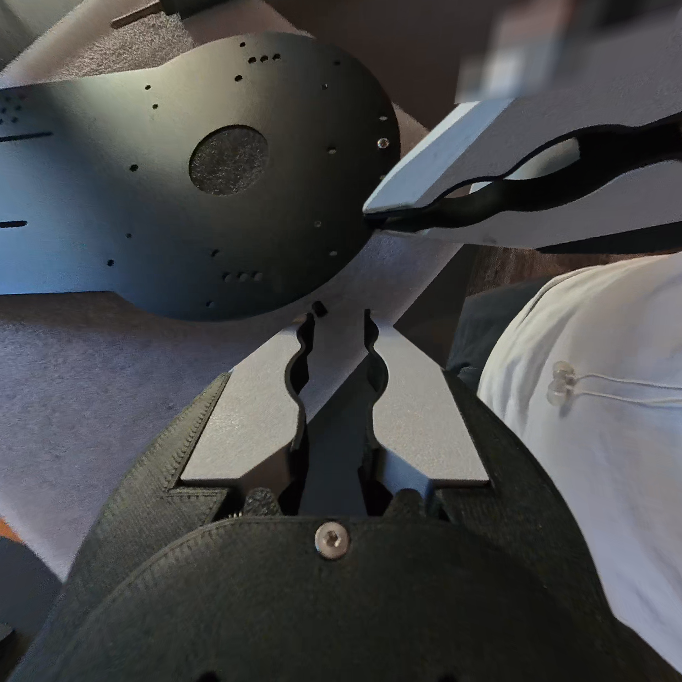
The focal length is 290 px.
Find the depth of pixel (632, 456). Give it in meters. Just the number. 0.173
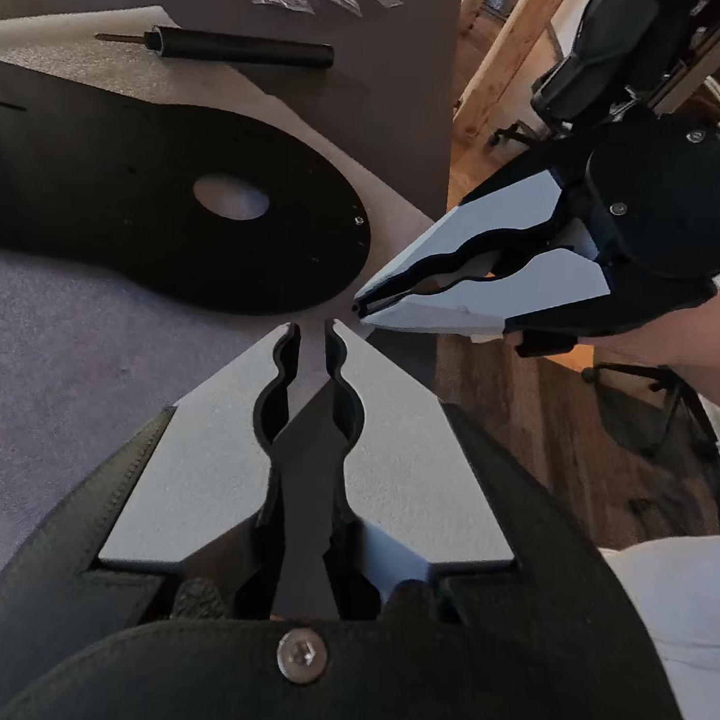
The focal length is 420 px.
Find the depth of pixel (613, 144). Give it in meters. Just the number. 0.192
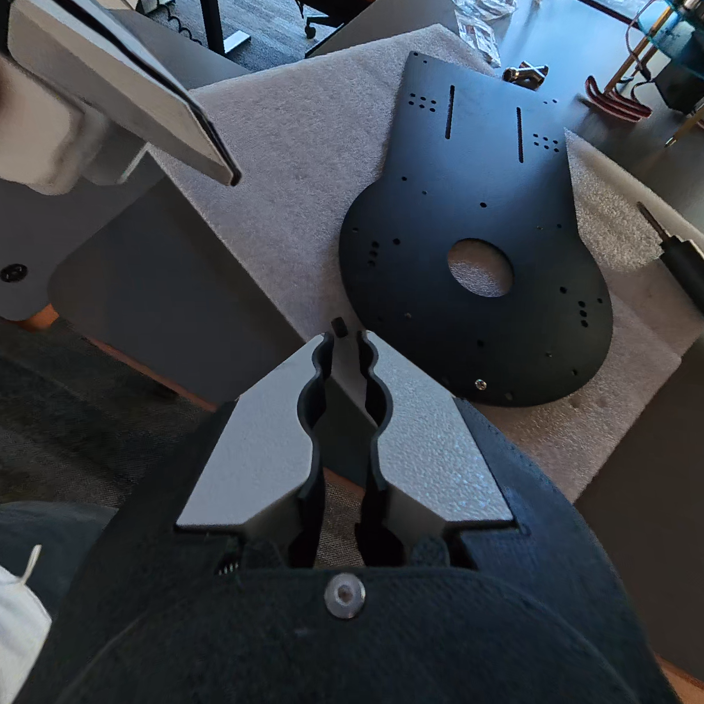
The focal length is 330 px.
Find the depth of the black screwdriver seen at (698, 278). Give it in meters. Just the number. 0.206
